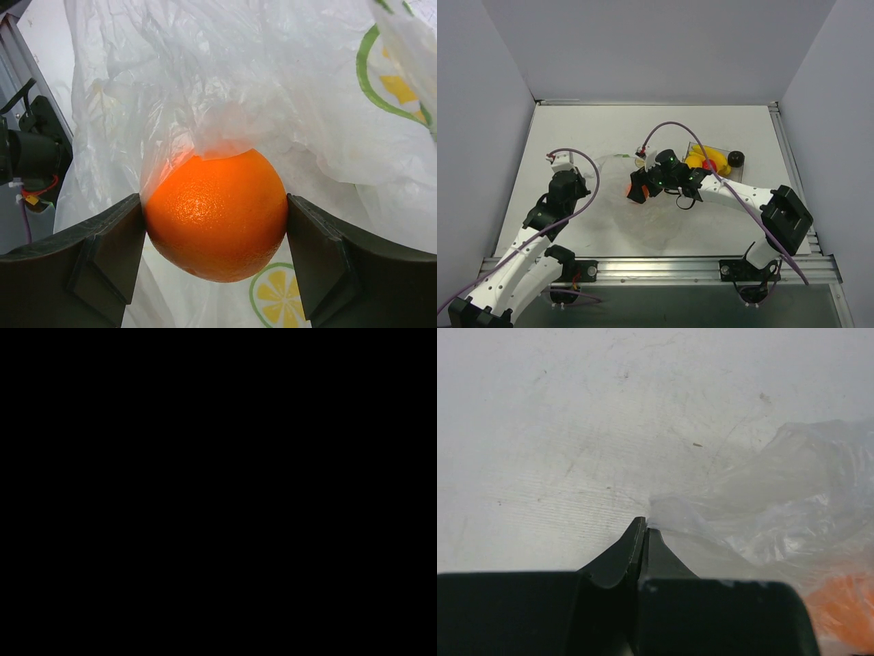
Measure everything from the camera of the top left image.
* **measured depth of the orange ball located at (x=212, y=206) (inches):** 4.3
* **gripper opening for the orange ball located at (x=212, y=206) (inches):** 2.6
